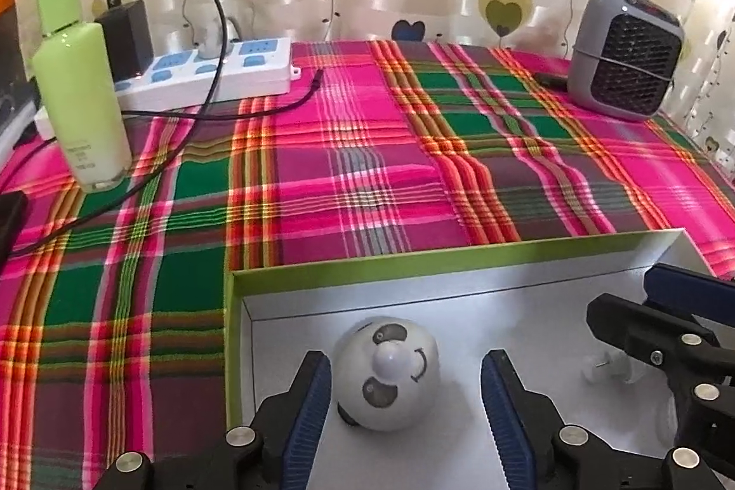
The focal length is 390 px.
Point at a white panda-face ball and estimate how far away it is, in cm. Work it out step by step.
Location: (386, 372)
Edge pixels: (386, 318), (386, 431)
Apparent size = 431 - 318 = 113 px
Actual size ≈ 4.2 cm
Distance = focal length · actual size / apparent size = 390 · 4.2 / 113 = 14.5 cm
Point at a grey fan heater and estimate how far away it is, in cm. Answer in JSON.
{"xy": [629, 42], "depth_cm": 27.5}
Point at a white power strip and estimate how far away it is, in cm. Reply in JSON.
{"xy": [255, 68], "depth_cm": 26.3}
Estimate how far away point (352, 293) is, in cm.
16.2
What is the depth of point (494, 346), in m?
0.168
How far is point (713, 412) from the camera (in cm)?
6.5
